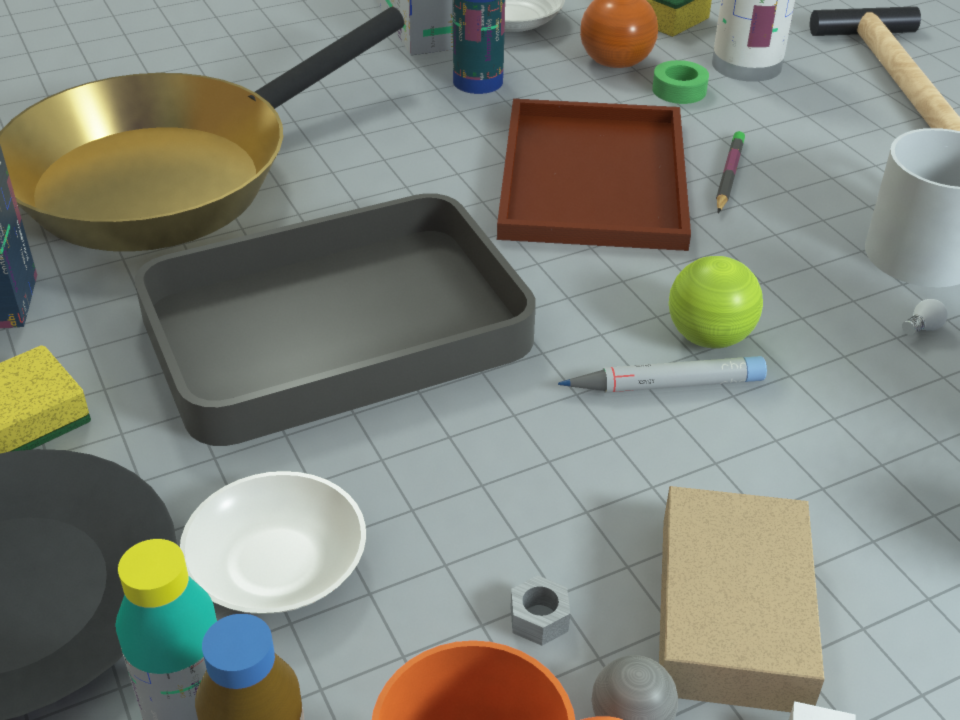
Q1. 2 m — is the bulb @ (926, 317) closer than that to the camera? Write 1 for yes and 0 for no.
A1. 1

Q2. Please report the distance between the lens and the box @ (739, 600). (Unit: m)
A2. Roughly 0.664 m.

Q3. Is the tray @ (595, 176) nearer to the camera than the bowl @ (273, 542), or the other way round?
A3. The bowl.

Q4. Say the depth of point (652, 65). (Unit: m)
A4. Roughly 1.215 m.

